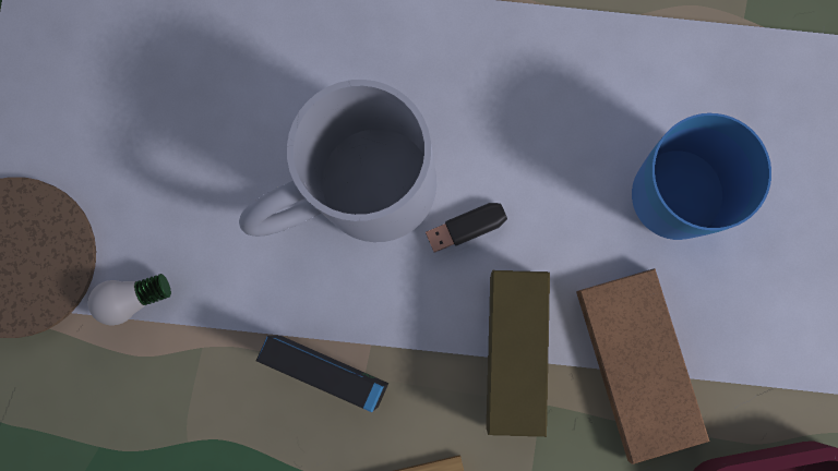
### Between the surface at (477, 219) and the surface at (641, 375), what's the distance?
12cm

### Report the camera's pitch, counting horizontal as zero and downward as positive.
82°

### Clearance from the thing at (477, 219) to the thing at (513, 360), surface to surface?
2cm

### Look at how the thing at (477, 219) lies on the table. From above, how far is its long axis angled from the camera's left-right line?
23°

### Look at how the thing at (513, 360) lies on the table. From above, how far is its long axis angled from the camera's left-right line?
88°

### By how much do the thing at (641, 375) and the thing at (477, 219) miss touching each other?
5cm

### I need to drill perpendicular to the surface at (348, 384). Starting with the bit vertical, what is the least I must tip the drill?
0°

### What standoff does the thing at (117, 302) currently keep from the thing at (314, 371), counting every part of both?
6cm

